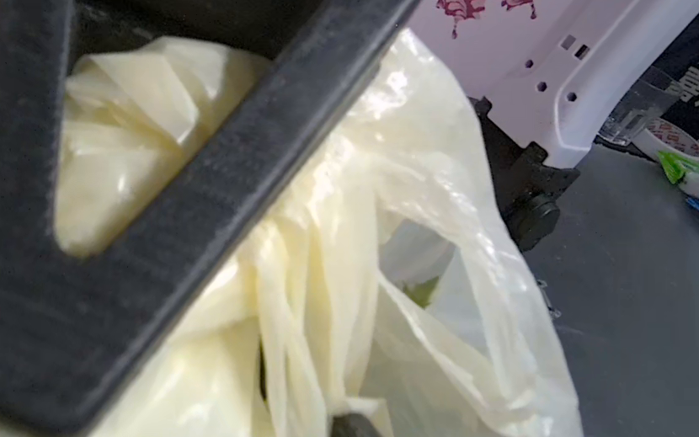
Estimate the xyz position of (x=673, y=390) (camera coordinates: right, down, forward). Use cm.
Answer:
(24.5, 12.2, 56.7)

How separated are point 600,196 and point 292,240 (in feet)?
2.407

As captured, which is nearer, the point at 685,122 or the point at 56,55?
the point at 56,55

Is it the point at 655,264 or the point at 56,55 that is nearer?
the point at 56,55

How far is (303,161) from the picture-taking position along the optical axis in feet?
0.236

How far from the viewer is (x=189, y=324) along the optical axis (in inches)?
2.72

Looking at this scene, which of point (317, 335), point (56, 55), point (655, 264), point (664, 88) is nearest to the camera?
point (56, 55)

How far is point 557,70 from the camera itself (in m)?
0.402

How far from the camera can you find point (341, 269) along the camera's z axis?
0.296 feet

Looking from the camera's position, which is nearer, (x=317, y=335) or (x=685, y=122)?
(x=317, y=335)

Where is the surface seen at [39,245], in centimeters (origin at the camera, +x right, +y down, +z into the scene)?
(-3.3, 0.3, 5.5)

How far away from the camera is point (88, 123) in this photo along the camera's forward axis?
6.6 cm

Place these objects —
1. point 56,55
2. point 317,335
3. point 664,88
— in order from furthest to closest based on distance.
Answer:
1. point 664,88
2. point 317,335
3. point 56,55

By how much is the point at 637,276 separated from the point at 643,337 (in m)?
0.082

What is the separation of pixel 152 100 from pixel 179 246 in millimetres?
20

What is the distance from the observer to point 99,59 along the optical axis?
0.068 m

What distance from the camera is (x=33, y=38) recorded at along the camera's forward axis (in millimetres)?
59

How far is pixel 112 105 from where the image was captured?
67 millimetres

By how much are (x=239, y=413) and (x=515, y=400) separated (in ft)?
0.230

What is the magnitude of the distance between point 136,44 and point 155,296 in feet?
0.137

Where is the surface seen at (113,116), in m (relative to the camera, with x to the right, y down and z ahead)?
(-0.030, -0.012, 0.068)

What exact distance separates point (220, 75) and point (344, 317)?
39 millimetres

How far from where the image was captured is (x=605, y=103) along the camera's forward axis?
410 millimetres
